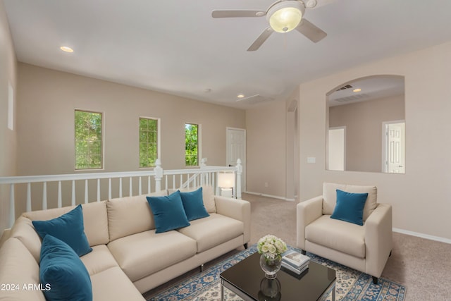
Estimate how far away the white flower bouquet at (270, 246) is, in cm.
152.0
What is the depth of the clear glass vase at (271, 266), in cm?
153.3
